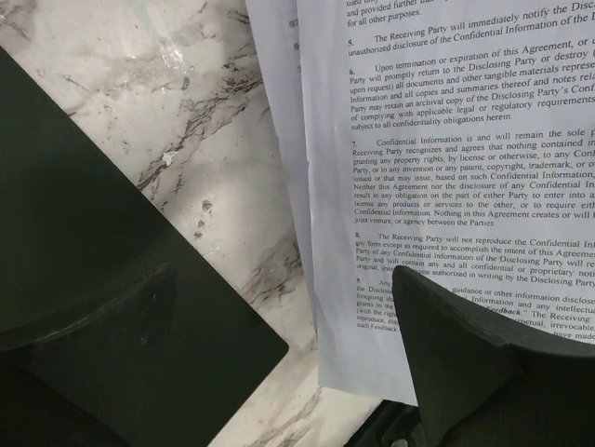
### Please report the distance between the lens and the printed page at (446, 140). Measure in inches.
Roughly 6.4 in

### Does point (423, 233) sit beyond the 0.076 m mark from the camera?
Yes

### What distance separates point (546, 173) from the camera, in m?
Roughly 0.153 m

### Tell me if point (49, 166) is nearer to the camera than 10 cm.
No

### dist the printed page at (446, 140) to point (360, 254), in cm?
Roughly 7.0 cm

